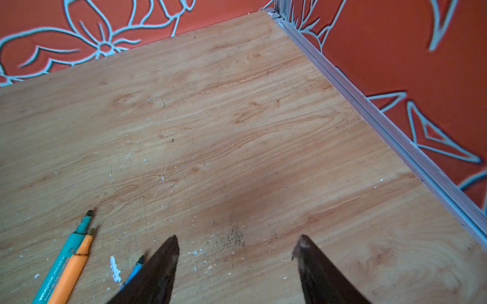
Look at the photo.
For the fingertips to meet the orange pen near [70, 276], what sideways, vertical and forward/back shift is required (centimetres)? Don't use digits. left: eighteen centimetres, down: eleven centimetres and forward: five centimetres
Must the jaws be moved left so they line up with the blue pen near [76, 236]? yes
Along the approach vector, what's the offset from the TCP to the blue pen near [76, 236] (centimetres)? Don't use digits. seven centimetres
